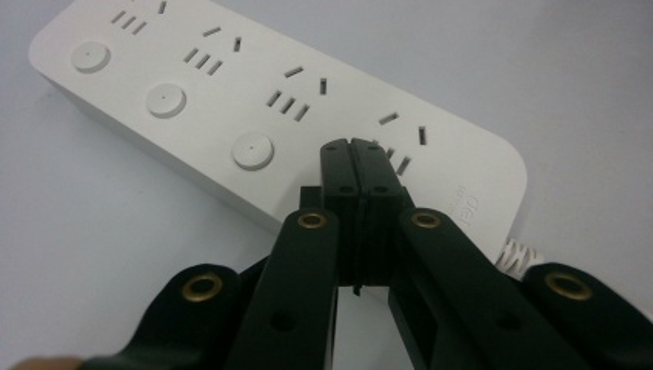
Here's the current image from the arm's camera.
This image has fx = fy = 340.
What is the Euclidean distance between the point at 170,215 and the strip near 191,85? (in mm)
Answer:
It's about 56 mm.
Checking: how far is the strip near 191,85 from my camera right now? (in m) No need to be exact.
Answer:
The depth is 0.13 m.
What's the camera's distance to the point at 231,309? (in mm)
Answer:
It's roughly 58 mm from the lens.
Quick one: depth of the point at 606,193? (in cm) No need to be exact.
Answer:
14 cm from the camera.
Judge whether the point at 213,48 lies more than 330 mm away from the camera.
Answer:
nope
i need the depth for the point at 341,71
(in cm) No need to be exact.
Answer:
Estimated at 13 cm.
